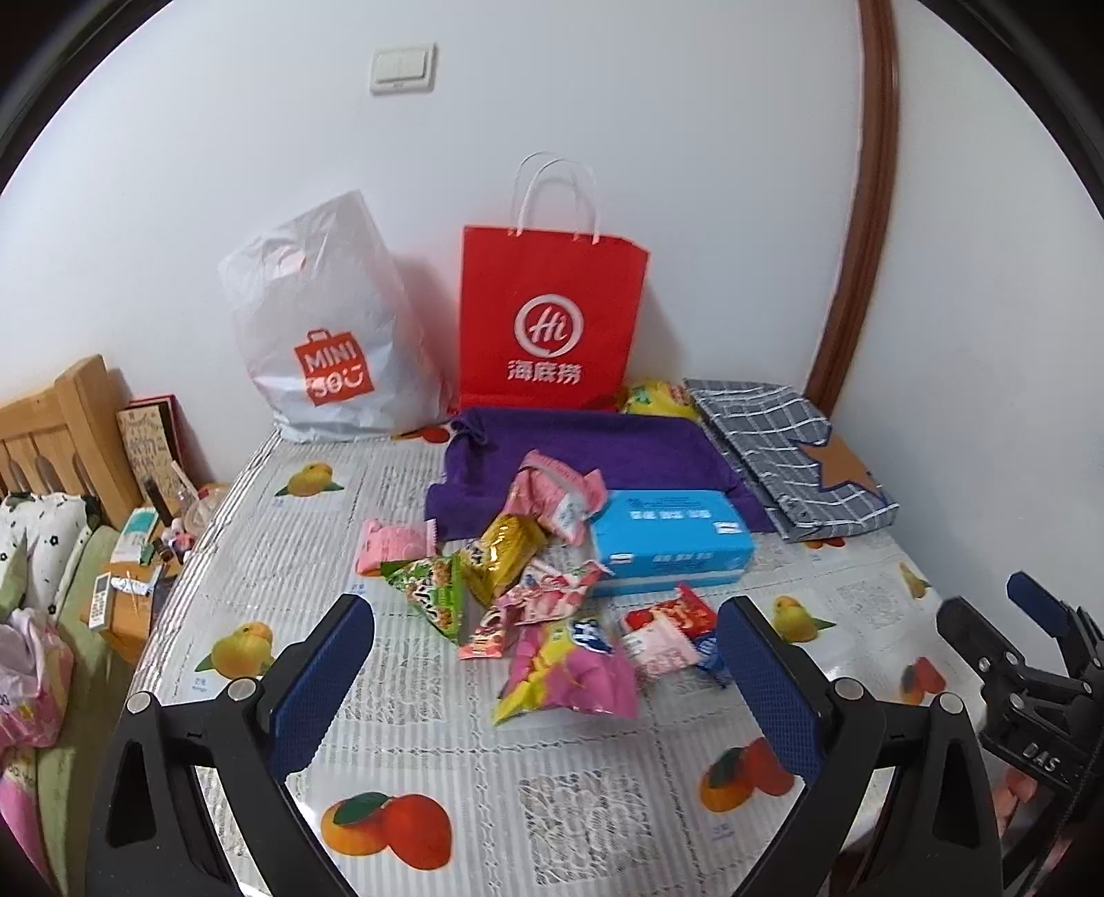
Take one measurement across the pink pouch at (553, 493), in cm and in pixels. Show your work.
Physical size ≈ 7.4 cm
Edges: (515, 475), (596, 513)
Size in pixels = √((596 − 515)² + (513 − 475)²) = 89 px
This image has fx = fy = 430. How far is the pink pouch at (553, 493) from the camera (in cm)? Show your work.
Distance = focal length × physical size / size in pixels = 430 × 7.4 / 89 = 35.8 cm
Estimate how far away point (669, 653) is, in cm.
28.4
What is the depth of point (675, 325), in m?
0.650
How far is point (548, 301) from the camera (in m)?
0.500
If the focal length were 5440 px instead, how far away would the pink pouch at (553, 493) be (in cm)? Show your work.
Distance = focal length × physical size / size in pixels = 5440 × 7.4 / 89 = 452.3 cm
